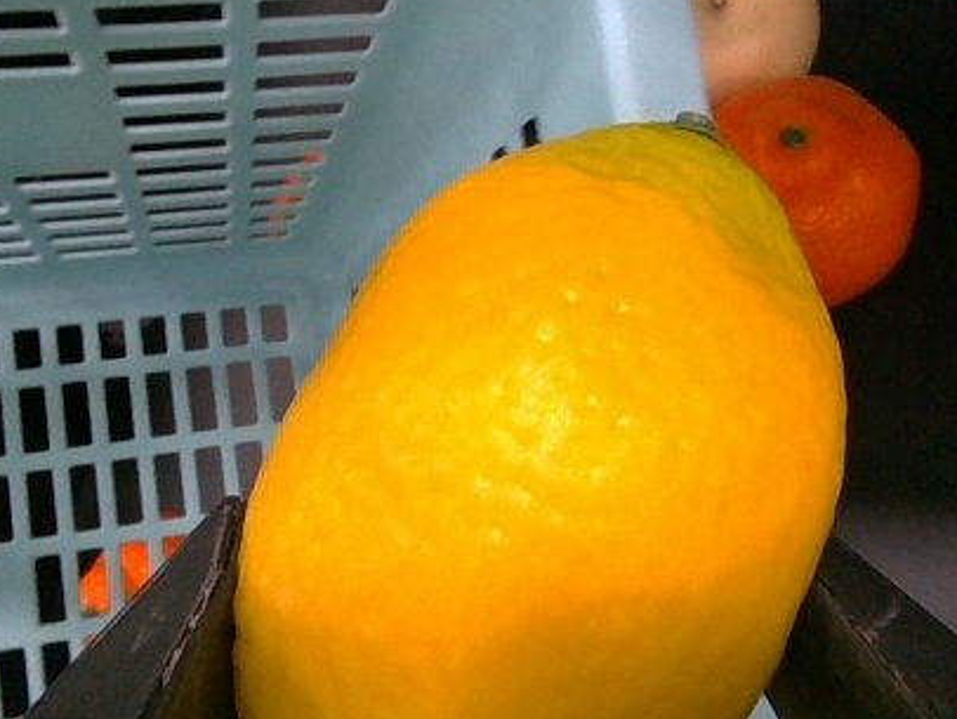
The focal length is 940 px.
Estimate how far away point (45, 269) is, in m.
0.291
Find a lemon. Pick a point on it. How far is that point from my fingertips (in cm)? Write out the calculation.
Where the fingertips would meet: at (491, 534), depth ≈ 10.0 cm
Lemon: at (548, 500), depth ≈ 7.0 cm
Forward = object depth - fingertip depth = 7.0 - 10.0 = -3.0 cm
Right of the fingertips ≈ 0.2 cm
Down from the fingertips ≈ -0.9 cm
Straight-line distance = sqrt(forward^2 + right^2 + down^2) = sqrt((-3.0)^2 + 0.2^2 + (-0.9)^2) = 3.1 cm
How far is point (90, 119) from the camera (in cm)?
19.9
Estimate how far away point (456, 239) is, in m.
0.083
